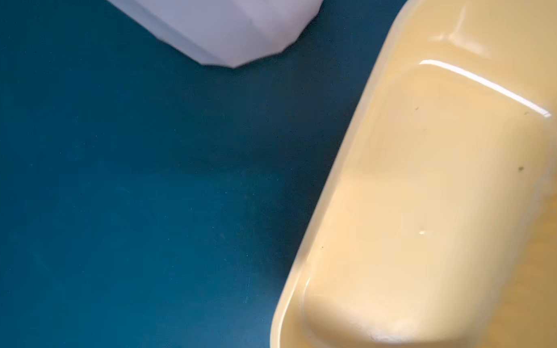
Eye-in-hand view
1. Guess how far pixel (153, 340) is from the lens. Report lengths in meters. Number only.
0.208
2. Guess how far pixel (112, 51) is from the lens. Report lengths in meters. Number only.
0.222
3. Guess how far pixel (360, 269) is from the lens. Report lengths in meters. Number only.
0.195
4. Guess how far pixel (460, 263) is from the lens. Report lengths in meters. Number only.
0.189
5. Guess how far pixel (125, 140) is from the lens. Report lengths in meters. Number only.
0.218
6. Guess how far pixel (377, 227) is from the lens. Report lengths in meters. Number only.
0.196
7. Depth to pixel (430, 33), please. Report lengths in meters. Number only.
0.177
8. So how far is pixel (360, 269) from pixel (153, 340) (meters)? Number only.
0.171
